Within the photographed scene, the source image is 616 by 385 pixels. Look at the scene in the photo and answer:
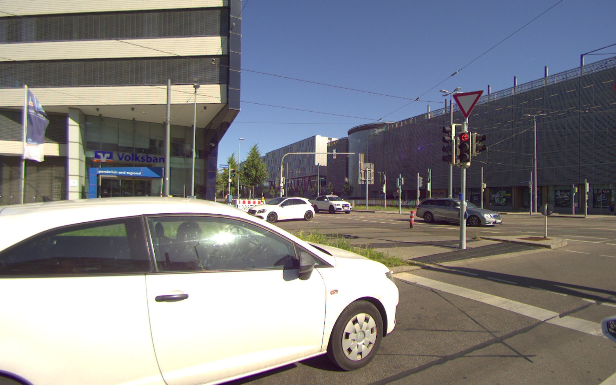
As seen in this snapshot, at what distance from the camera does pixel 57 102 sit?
2583 centimetres

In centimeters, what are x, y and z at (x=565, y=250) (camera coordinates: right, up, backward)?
(705, -147, -875)

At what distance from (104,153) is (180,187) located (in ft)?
29.7

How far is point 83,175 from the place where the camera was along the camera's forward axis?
28822 mm

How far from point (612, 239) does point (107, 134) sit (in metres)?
35.9

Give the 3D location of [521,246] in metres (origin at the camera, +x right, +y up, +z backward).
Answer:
(6.11, -1.44, -9.15)

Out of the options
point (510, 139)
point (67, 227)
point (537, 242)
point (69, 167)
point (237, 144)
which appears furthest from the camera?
point (510, 139)

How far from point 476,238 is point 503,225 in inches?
260

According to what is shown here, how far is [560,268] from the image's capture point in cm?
658

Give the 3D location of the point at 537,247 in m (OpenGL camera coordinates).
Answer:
(6.56, -1.45, -9.10)

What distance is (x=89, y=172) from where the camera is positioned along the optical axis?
26984mm

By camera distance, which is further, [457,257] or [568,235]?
[568,235]

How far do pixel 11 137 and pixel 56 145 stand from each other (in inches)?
132

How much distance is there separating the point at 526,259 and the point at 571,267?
928 millimetres

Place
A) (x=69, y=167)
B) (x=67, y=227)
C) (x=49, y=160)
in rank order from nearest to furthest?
(x=67, y=227) < (x=69, y=167) < (x=49, y=160)

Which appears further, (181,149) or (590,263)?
(181,149)

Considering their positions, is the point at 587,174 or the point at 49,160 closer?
the point at 49,160

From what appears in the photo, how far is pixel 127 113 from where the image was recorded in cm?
2892

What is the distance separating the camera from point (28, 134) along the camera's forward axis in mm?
17717

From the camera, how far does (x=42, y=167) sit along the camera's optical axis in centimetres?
2948

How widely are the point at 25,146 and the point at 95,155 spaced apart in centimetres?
1232

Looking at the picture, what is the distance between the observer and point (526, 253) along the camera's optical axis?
817 centimetres

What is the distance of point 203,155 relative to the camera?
108ft
